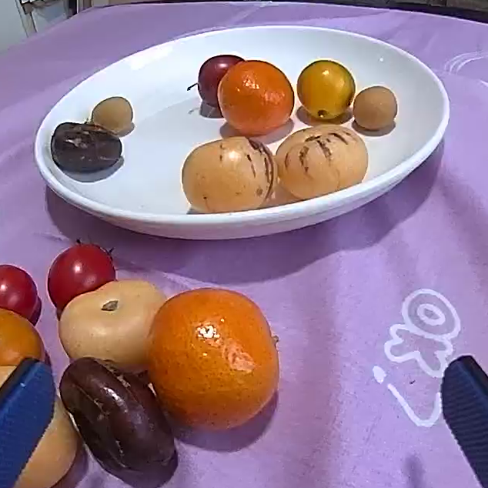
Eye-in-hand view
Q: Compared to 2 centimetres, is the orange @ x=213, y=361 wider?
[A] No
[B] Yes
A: [B]
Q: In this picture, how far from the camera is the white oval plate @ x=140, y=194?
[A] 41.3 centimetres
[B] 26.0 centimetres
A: [B]
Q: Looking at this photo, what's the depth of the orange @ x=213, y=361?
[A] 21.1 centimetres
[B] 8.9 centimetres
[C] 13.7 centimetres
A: [C]
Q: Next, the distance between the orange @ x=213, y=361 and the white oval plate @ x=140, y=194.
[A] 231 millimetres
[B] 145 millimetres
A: [B]
